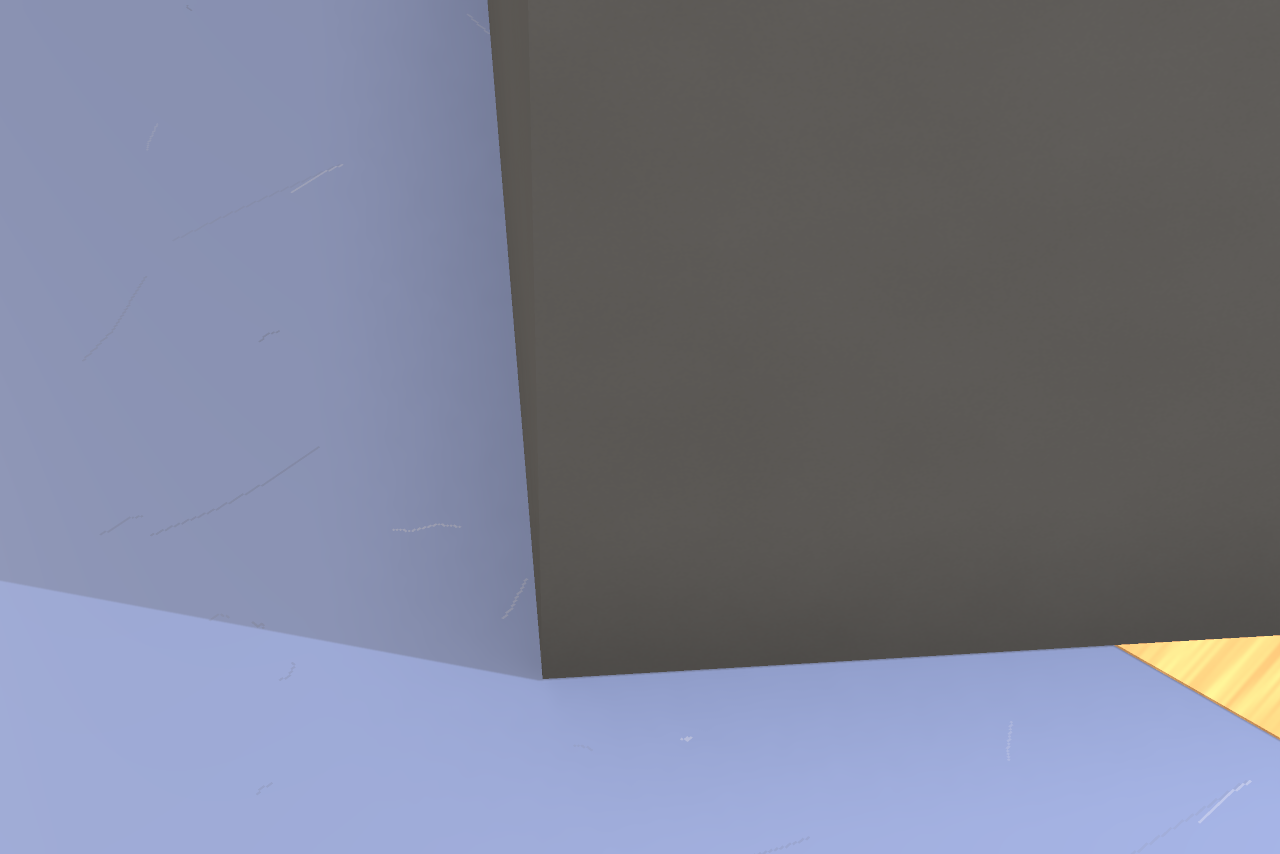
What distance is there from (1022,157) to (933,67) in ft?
0.077

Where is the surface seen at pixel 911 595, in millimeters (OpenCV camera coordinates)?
(47, 29, 533)

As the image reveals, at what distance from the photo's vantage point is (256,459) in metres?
0.579

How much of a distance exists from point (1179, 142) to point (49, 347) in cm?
24.0

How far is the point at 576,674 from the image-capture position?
1.773 ft

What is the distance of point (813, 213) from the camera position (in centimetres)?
46.8

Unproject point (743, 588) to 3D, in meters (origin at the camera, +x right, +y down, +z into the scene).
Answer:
(0.018, 0.028, 0.528)

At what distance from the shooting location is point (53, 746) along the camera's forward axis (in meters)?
0.530

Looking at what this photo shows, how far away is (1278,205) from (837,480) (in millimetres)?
86

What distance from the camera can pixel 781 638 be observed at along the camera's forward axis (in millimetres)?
538

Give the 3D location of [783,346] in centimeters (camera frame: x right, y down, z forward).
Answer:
(2.3, -1.3, 48.8)

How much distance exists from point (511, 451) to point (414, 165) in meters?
0.086

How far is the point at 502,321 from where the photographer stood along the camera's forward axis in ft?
1.988

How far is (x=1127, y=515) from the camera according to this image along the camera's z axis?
523mm

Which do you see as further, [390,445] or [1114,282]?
[390,445]

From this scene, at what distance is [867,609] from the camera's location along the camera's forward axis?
53.5 cm

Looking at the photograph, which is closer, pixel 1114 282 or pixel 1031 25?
pixel 1031 25

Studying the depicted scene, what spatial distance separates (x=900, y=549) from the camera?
0.524 m

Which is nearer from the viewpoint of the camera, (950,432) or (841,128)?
(841,128)

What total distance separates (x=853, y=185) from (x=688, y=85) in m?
0.033

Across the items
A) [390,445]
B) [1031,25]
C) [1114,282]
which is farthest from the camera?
[390,445]

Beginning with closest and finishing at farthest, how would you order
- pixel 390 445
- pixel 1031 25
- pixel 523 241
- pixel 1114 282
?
1. pixel 1031 25
2. pixel 1114 282
3. pixel 523 241
4. pixel 390 445

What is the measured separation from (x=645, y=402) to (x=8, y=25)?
0.786 ft
